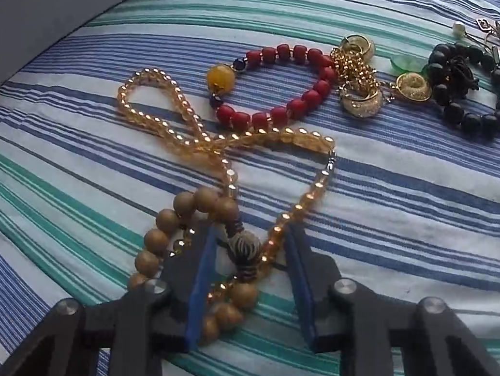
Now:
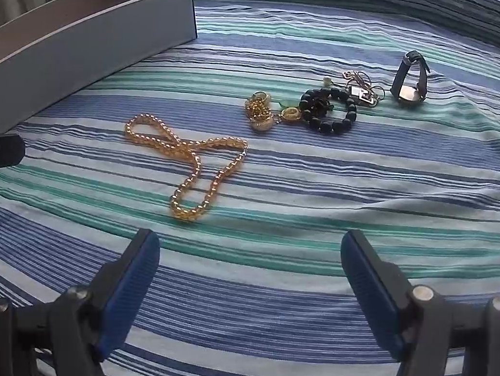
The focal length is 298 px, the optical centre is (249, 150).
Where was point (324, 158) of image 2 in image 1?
[466, 194]
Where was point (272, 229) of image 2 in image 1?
hidden
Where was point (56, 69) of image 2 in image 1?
[39, 5]
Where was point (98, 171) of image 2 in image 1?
[70, 176]
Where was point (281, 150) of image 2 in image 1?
[395, 167]
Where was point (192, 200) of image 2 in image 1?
hidden
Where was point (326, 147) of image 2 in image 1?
[470, 168]
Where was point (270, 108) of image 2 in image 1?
[374, 69]
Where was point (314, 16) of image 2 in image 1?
out of view
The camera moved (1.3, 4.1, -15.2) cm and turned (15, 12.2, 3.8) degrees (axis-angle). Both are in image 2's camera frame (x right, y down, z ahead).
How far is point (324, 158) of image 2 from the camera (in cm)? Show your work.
In image 1: (466, 194)
Lens distortion: too large to triangulate
Estimated depth ≈ 28.4 cm
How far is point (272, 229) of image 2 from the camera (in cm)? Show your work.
In image 1: hidden, so can't triangulate
Estimated depth ≈ 23.0 cm
